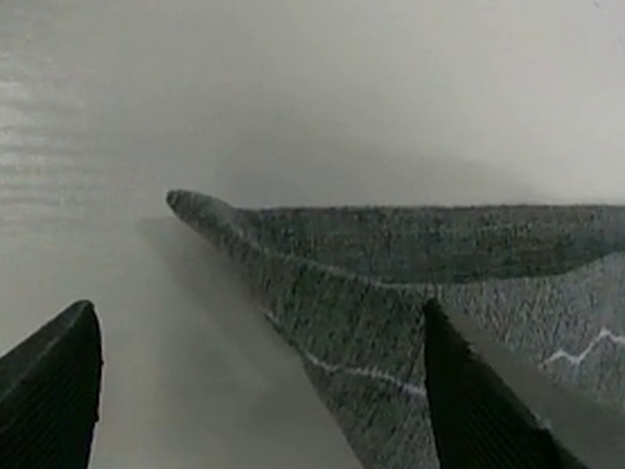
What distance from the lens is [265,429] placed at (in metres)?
0.183

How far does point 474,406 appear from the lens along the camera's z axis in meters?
0.115

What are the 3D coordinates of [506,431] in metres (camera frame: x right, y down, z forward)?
(0.022, 0.022, 0.100)

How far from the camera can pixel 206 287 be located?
18.1cm

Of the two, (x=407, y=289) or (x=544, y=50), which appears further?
(x=544, y=50)

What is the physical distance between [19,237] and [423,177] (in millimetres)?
92

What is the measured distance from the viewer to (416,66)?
0.685 ft

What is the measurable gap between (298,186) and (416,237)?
29 mm

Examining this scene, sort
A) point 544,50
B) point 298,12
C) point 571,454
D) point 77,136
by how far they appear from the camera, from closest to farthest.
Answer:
point 571,454 → point 77,136 → point 298,12 → point 544,50

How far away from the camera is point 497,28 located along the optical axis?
0.220 meters

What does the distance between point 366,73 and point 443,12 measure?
28mm

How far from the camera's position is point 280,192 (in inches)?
7.50

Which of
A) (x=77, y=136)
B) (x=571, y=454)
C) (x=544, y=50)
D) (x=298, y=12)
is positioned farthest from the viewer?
(x=544, y=50)

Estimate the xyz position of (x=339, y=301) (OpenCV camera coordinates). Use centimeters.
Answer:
(0.5, 1.4, 18.4)

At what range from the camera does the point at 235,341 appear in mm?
183

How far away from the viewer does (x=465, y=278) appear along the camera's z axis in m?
0.203

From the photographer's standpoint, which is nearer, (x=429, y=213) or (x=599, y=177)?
(x=429, y=213)

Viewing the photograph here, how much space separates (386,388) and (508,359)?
0.229ft

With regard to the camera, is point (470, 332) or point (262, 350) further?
point (262, 350)

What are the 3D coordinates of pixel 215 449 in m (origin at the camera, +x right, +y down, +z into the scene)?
(-0.020, 0.043, 0.178)

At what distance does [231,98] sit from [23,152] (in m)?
0.045

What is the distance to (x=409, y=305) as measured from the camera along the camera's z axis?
18.9 centimetres
